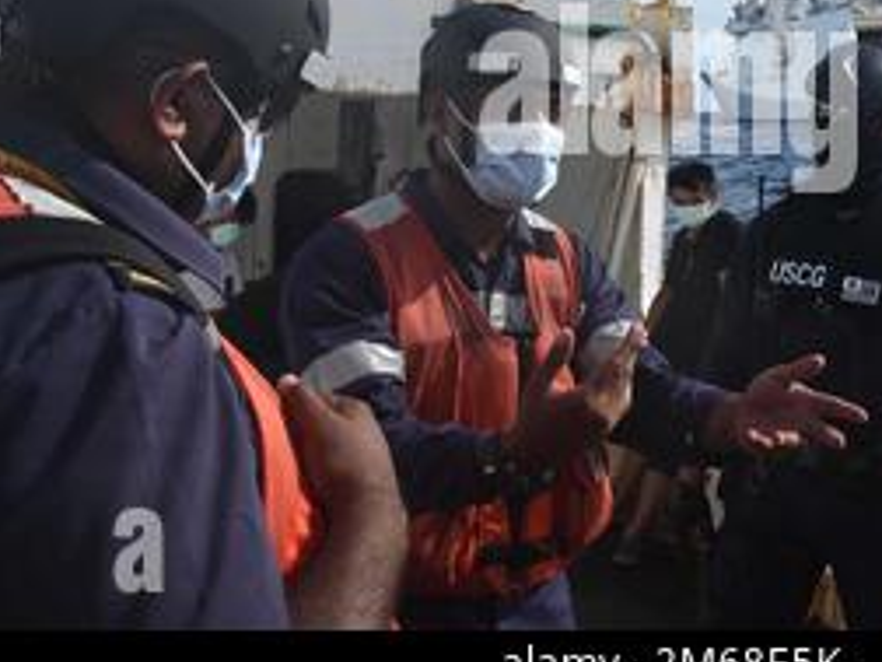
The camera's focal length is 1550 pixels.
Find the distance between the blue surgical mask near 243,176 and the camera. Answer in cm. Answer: 136
